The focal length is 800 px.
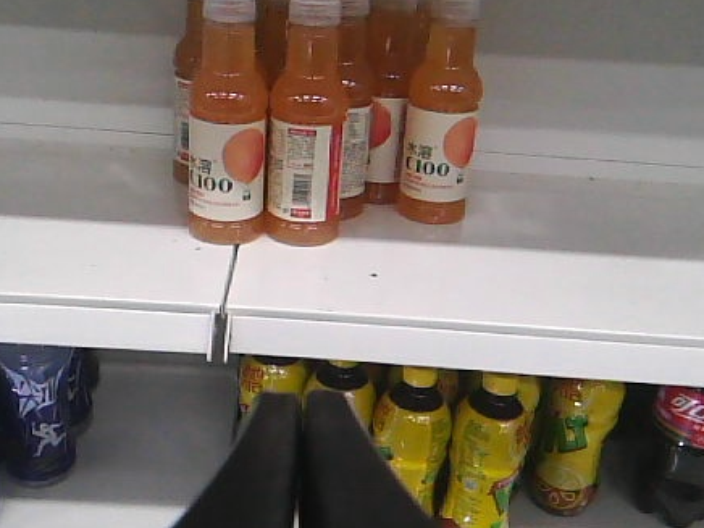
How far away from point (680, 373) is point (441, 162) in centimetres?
25.5

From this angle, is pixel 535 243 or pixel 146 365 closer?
pixel 535 243

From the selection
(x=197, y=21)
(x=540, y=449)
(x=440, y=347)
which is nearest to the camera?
(x=440, y=347)

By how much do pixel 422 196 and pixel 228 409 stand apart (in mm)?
373

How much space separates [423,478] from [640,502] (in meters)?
0.275

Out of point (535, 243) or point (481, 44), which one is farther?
point (481, 44)

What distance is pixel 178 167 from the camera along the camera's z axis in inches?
29.94

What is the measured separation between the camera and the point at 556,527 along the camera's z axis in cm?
81.4

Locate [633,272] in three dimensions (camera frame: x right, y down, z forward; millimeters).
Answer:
(229, 6, 673)

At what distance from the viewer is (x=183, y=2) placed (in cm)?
79.0

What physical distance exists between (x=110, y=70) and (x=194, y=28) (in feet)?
0.519

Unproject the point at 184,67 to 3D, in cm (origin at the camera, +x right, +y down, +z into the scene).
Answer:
(-15.1, -17.8, 71.2)

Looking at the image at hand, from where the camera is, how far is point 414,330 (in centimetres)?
56.6

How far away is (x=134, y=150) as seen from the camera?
0.828 m

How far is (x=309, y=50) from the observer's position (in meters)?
0.606

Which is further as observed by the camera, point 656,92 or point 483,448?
point 656,92

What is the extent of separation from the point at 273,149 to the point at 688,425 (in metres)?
0.471

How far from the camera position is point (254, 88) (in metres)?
0.610

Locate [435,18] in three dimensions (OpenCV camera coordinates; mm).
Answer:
(69, -206, 675)

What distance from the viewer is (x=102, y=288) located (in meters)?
0.570

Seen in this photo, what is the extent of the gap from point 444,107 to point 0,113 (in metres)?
0.471

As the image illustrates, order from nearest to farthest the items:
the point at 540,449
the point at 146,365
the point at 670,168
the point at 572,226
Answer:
the point at 572,226
the point at 540,449
the point at 670,168
the point at 146,365

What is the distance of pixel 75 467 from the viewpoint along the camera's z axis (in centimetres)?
82.0
